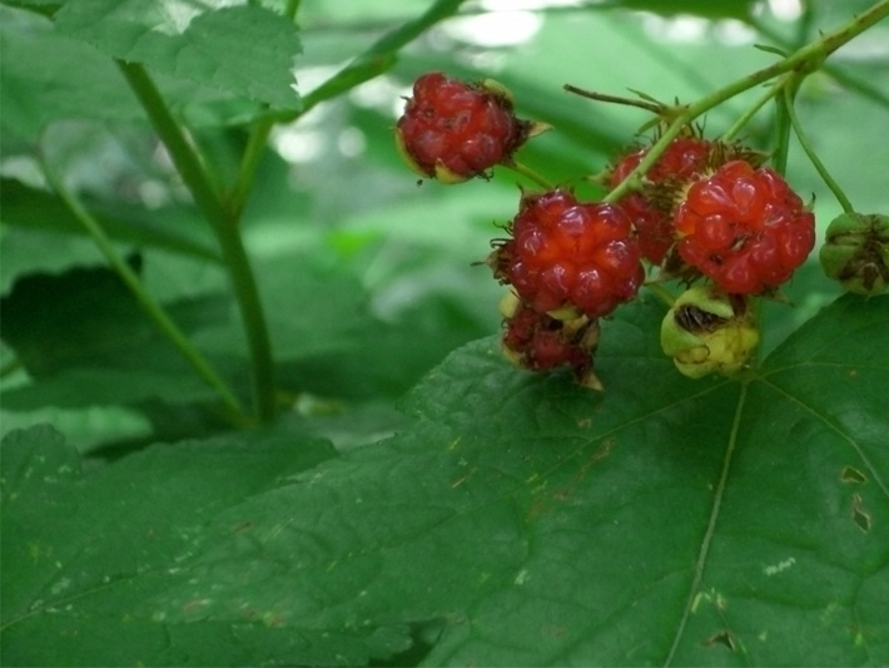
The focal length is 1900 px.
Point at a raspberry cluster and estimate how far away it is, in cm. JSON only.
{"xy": [640, 233], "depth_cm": 19.0}
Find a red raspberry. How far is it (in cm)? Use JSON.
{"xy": [570, 255], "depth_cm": 17.7}
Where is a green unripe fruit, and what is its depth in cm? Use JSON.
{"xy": [709, 332], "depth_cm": 17.8}
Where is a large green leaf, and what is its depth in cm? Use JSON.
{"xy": [188, 25], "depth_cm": 19.8}
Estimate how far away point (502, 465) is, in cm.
18.2
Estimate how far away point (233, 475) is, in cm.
20.7
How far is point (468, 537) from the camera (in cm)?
17.7
